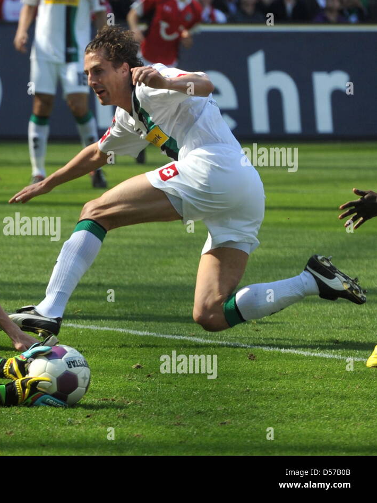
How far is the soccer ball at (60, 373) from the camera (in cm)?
859.4
